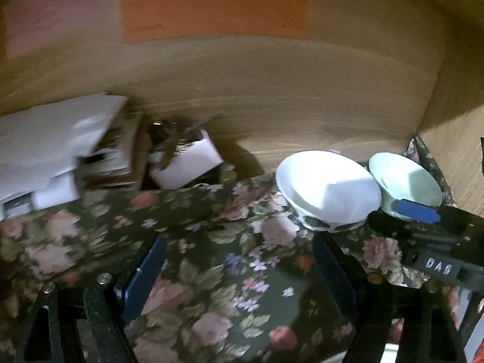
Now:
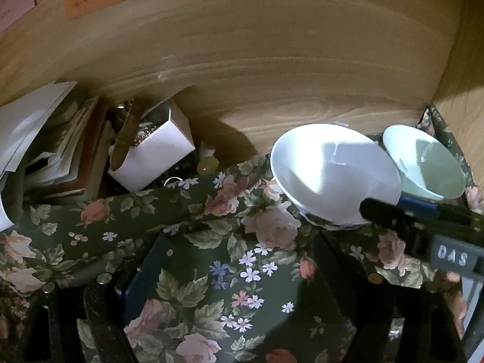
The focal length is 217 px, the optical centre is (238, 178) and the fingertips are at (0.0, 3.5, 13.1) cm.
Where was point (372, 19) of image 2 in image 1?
[366, 65]
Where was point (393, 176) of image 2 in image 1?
[375, 195]
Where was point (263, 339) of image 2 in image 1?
[268, 318]
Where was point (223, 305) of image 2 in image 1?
[236, 288]
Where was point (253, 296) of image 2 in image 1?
[260, 282]
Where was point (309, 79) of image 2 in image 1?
[311, 114]
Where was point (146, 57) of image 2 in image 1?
[184, 86]
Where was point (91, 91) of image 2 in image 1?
[133, 106]
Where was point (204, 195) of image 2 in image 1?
[225, 199]
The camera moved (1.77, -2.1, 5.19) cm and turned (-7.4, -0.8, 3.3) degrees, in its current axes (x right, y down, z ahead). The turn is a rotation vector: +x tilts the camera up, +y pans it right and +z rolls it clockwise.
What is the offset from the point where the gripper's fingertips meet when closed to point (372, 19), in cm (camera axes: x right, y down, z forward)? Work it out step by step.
Match in image 1: (366, 65)
Lens distortion: too large to triangulate
Estimated depth ≈ 15.7 cm
Right of the camera ≈ 14.9 cm
Down from the camera ≈ -17.6 cm
Offset = (right, down, depth) - fingertips = (14.9, -17.6, 15.7) - (0.0, 3.5, 13.1) = (14.9, -21.1, 2.6) cm
Is that point where the fingertips would close? no
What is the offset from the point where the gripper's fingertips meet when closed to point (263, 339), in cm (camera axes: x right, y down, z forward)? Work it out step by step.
Match in image 1: (268, 318)
Lens distortion: too large to triangulate
Estimated depth ≈ 13.7 cm
Right of the camera ≈ 1.9 cm
Down from the camera ≈ 12.8 cm
Offset = (right, down, depth) - fingertips = (1.9, 12.8, 13.7) - (0.0, 3.5, 13.1) = (1.9, 9.3, 0.6) cm
Is that point where the fingertips would close? no
